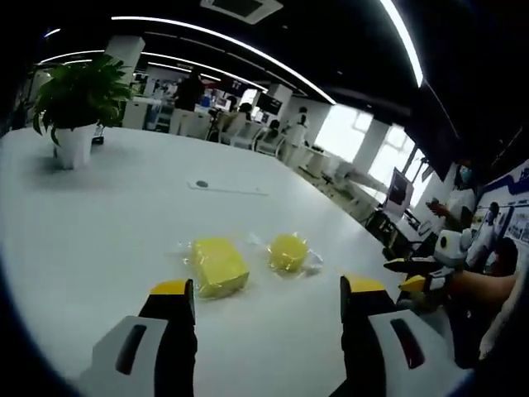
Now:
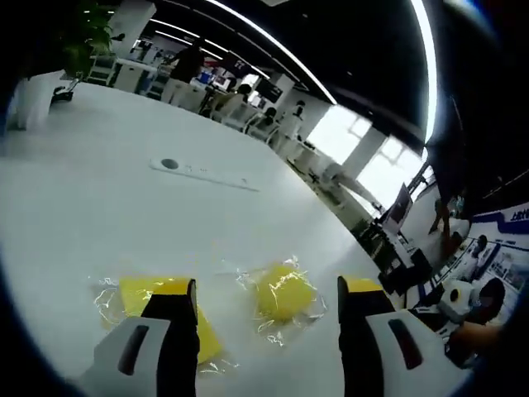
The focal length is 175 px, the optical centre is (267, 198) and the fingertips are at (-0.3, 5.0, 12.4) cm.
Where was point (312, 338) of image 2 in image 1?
[315, 284]
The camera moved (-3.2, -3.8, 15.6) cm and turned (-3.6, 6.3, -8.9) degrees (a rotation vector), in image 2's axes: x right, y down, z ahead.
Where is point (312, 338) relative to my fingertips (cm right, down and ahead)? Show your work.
In image 1: (315, 284)
Lens distortion: too large to triangulate
Estimated depth ~ 19.4 cm
Right of the camera ~ 6.6 cm
Down from the camera ~ 20.9 cm
Offset = (right, down, depth) - fingertips = (6.6, 20.9, 19.4) - (-0.3, 5.0, 12.4) = (6.9, 15.9, 7.0) cm
Between the fingers? no
